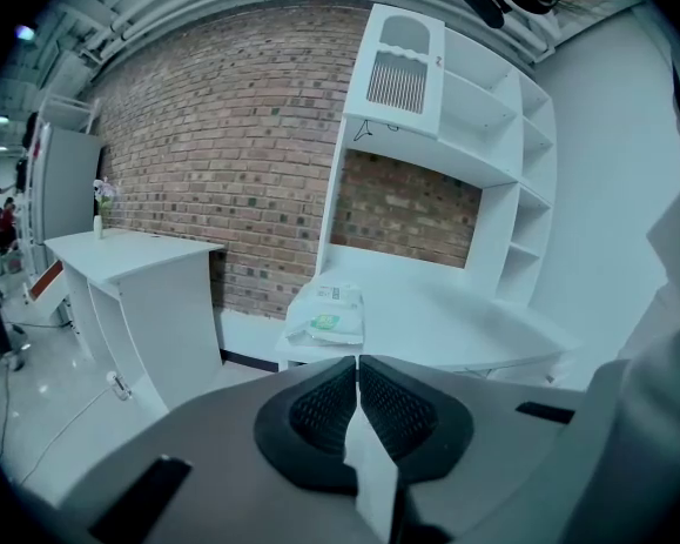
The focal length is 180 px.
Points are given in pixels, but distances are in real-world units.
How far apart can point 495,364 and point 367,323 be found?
268mm

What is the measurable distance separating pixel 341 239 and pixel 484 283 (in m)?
0.681

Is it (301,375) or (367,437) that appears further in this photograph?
(367,437)

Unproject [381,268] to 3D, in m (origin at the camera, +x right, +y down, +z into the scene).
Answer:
(0.187, -0.016, 0.792)

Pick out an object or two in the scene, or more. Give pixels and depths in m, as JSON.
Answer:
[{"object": "wipes pack", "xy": [327, 310], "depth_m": 0.238}]

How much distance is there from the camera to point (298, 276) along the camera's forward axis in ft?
2.914

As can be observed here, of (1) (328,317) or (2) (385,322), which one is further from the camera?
(2) (385,322)

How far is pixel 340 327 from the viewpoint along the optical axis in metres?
0.224

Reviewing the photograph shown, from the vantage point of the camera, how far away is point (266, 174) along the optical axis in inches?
29.75

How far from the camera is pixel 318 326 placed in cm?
22.1

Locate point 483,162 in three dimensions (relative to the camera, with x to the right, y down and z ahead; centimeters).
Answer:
(50.0, -39.2, 45.7)

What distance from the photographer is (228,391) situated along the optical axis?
0.065 m

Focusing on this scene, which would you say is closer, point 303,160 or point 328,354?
point 328,354

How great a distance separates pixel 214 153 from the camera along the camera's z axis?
71.4 cm

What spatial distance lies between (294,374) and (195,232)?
109.9 cm

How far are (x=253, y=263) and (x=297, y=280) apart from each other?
0.815 ft

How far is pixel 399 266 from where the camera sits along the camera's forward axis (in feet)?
2.588

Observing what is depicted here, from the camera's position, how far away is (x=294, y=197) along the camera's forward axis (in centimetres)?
78.8
